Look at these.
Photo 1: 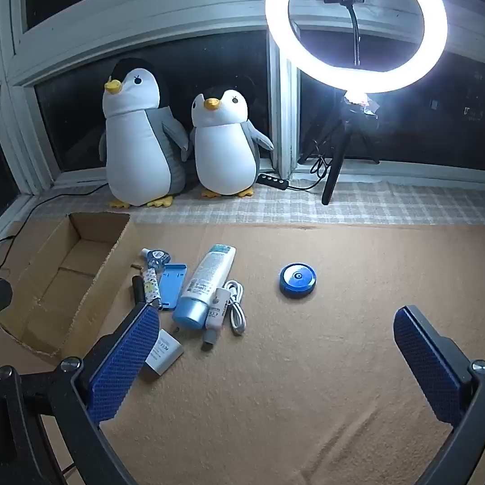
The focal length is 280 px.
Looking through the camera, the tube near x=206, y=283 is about 0.353m away.
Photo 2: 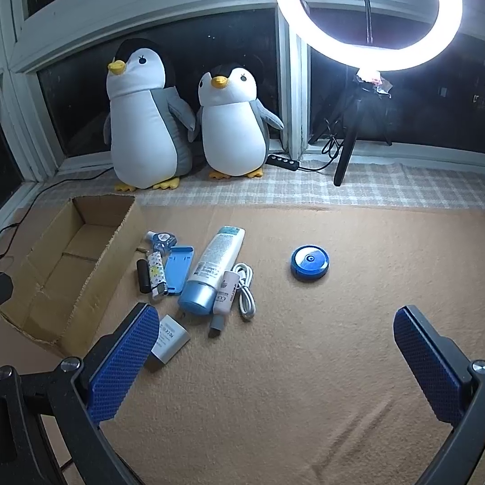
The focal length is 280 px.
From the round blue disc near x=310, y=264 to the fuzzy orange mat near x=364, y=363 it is 0.144m.
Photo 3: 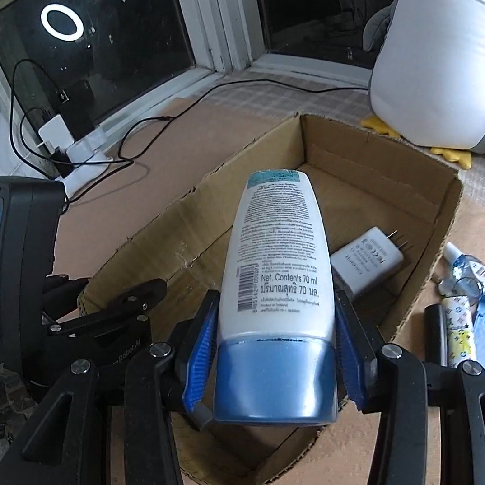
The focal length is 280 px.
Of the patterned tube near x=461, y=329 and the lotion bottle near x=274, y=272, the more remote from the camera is the patterned tube.
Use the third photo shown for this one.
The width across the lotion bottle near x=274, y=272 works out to 0.044m.
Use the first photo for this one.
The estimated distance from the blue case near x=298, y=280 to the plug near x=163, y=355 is 0.200m.
